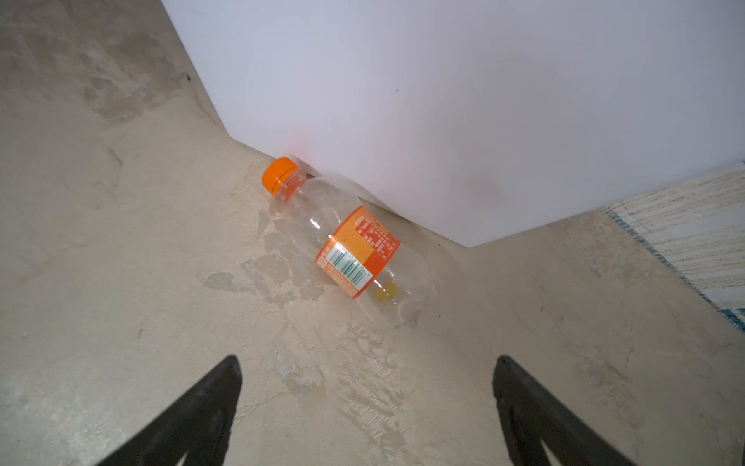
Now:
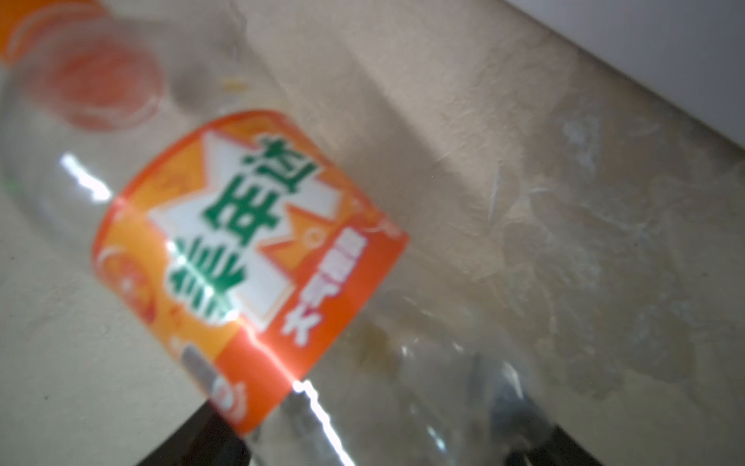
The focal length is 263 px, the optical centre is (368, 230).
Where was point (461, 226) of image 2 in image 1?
[244, 239]
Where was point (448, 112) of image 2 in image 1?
[232, 191]
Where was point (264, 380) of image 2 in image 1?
moved
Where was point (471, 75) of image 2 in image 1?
[242, 175]
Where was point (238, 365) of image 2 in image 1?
moved
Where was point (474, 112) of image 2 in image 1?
[244, 190]
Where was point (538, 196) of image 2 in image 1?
[277, 221]
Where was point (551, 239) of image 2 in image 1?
[285, 237]
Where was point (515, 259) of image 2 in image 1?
[270, 249]
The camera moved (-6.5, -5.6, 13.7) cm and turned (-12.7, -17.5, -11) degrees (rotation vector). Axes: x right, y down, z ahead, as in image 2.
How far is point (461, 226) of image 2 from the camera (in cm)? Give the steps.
Same point in image 1: (244, 239)
Lens distortion: small
With the camera's turn undone = (244, 239) rotated by (12.7, 17.5, 11) degrees = (336, 167)
Parallax in x = 336 - 461 = -125 px
Pixels from centre = 336 - 368 = -32 px
Depth = (focal length * move right - pixels from centre * move ahead) / parallax = (263 * (-6.5) - (-32) * 13.7) / (-125) = (-1709.5 - (-438.4)) / (-125) = -1271.1 / (-125) = 10.2 cm
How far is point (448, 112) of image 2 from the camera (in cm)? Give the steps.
Same point in image 1: (232, 191)
Lens distortion: small
With the camera's turn undone = (232, 191) rotated by (12.7, 17.5, 11) degrees = (331, 118)
Parallax in x = 331 - 448 = -117 px
Pixels from centre = 331 - 368 = -37 px
Depth = (focal length * move right - pixels from centre * move ahead) / parallax = (263 * (-6.5) - (-37) * 13.7) / (-117) = (-1709.5 - (-506.9)) / (-117) = -1202.6 / (-117) = 10.3 cm
